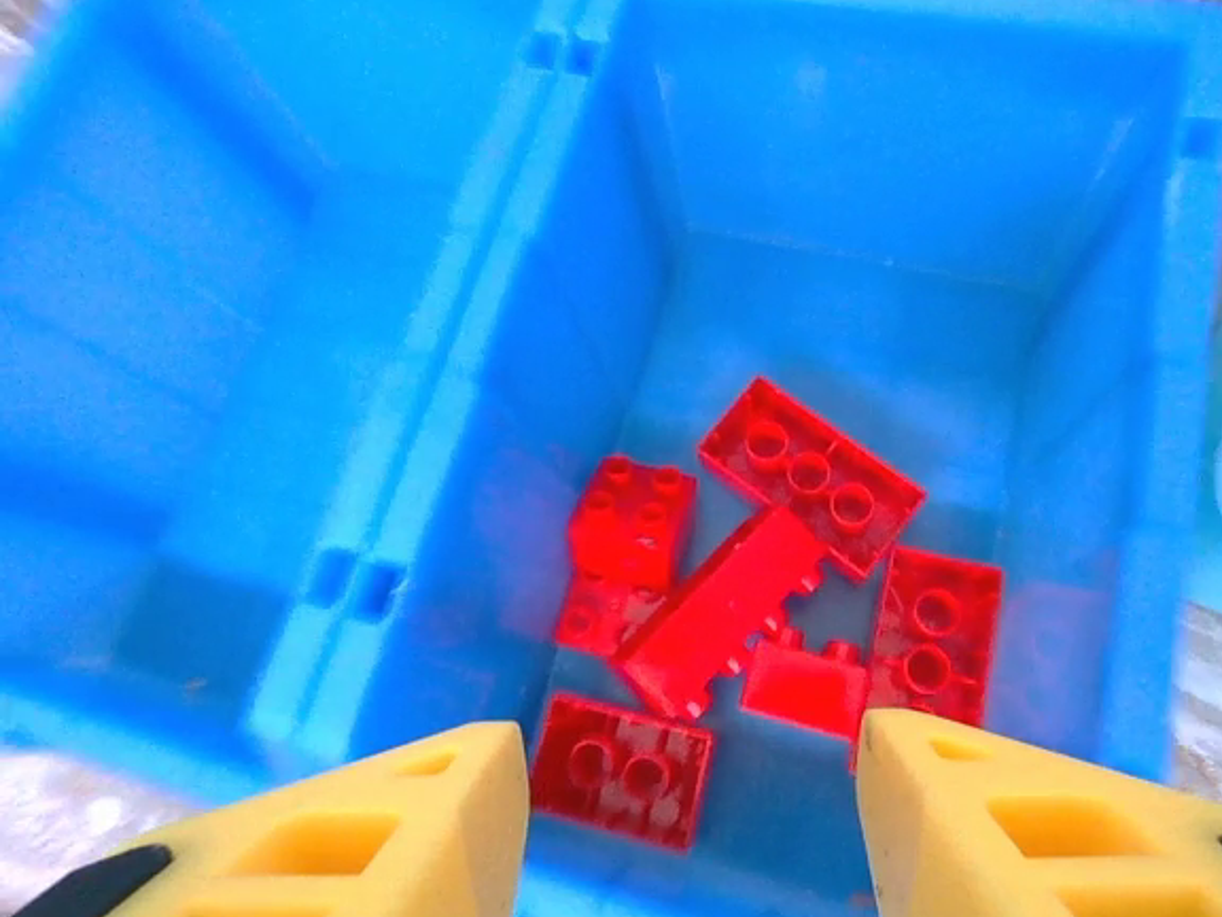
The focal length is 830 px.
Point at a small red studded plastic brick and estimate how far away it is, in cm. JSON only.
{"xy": [616, 769], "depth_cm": 23.2}
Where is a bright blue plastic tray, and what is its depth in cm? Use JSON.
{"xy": [393, 226], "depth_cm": 32.2}
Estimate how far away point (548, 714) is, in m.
0.236
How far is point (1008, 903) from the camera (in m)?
0.055
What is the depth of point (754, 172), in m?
0.263
